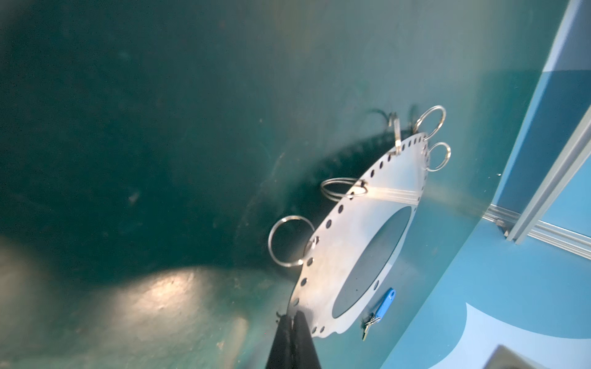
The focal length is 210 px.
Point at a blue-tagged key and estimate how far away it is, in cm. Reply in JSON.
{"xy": [388, 299], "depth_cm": 28.1}
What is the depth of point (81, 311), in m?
0.064
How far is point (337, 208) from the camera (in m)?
0.117
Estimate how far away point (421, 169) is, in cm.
17.8
